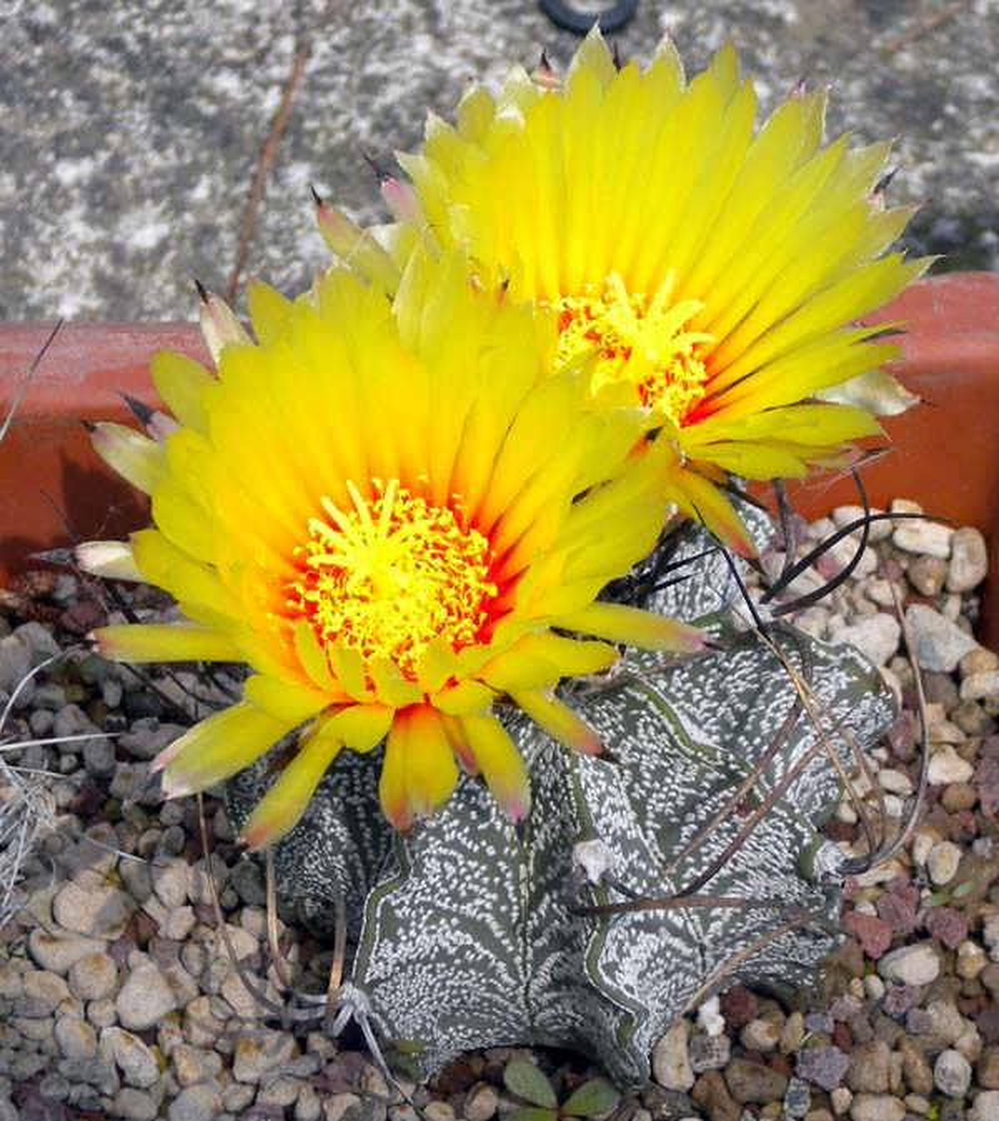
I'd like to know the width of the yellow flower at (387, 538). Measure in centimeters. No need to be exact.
I'd put it at 7 centimeters.
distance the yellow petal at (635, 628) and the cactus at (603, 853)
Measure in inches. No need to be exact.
Just about 2 inches.
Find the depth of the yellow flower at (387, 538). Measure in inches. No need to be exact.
Depth: 13 inches.
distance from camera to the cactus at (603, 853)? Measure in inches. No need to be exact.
Looks like 13 inches.
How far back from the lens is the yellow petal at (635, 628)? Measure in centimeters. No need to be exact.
Estimated at 30 centimeters.
